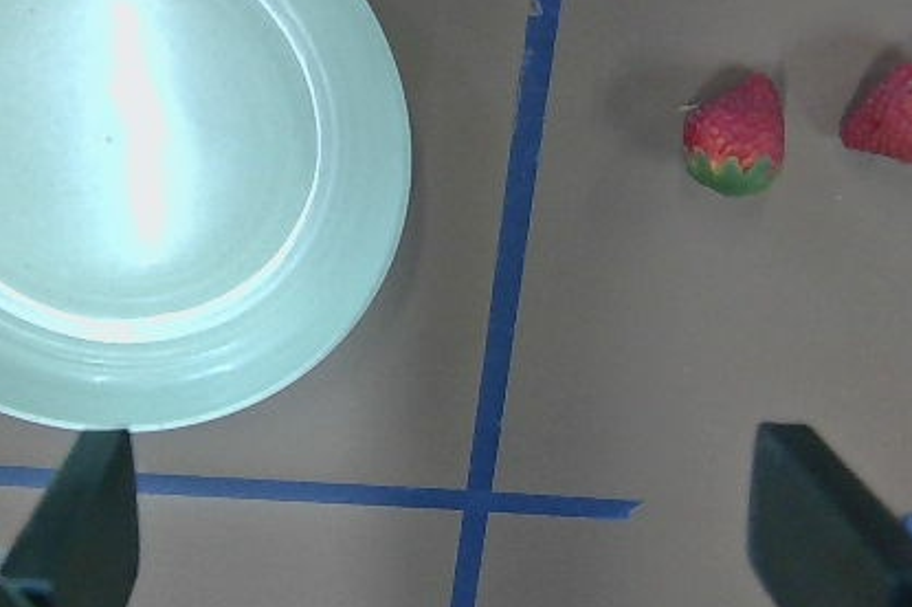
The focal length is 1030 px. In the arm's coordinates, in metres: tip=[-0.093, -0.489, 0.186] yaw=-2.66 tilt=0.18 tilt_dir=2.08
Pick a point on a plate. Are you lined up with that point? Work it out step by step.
Plate: pixel (89, 115)
Going straight down, the gripper lands at: (412, 124)
Gap right in the image ≈ -0.103 m
Gap up in the image ≈ -0.001 m
Image right, in the arm's axes = (cos(yaw), sin(yaw)) = (cos(-2.66), sin(-2.66)) = (-0.886, -0.463)
Image up, in the arm's axes = (-sin(yaw), cos(yaw)) = (0.463, -0.886)
Move = gap right × image right + gap up × image up = -0.103 × (-0.886, -0.463) + (-0.001) × (0.463, -0.886) = (0.091, 0.049) m
New position = tip + move = (-0.093, -0.489) + (0.091, 0.049) = (-0.002, -0.440) m
Distance to move = √(0.091² + 0.049²) = 0.103 m
Lined up (within 0.02 m)? 0.103 ≥ 0.02, so no
